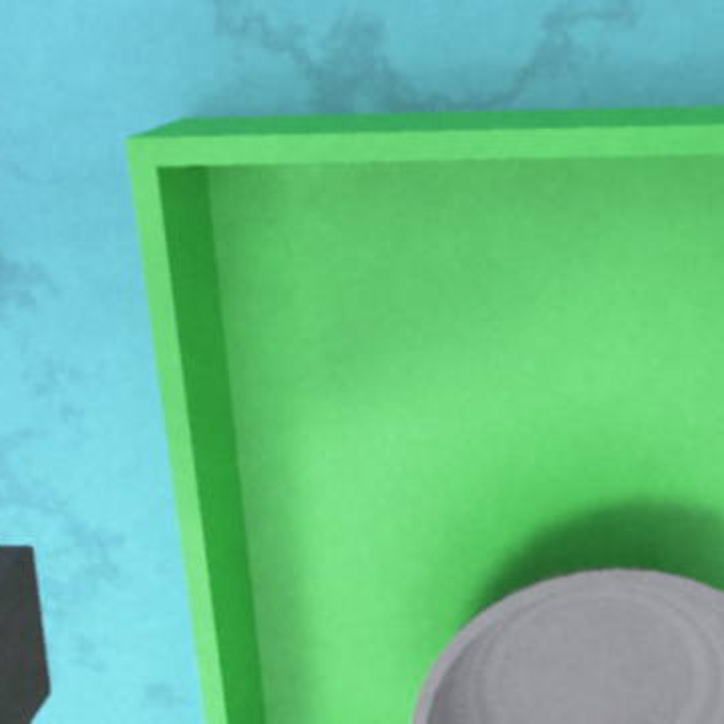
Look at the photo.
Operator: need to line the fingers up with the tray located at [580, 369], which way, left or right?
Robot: Right
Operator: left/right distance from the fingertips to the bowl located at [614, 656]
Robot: Right by 3 cm
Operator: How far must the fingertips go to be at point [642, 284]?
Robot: 8 cm
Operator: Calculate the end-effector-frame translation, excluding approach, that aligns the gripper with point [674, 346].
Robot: Right by 4 cm / up by 2 cm
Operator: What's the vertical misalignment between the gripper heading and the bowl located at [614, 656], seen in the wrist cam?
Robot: Down by 5 cm
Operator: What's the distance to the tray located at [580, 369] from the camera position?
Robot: 18 cm
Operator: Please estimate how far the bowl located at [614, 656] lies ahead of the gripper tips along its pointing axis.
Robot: 6 cm
